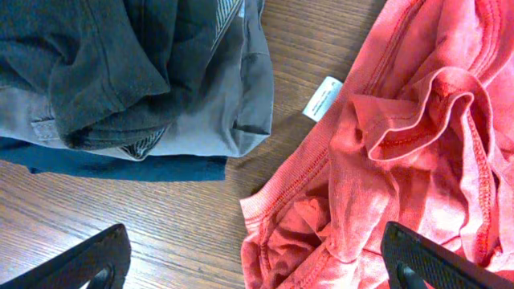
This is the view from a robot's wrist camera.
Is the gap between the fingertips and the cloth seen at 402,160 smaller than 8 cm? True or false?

False.

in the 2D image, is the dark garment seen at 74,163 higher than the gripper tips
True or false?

True.

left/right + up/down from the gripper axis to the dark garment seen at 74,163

Left 13.2 cm / down 2.2 cm.

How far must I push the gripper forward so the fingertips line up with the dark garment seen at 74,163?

About 9.0 cm.

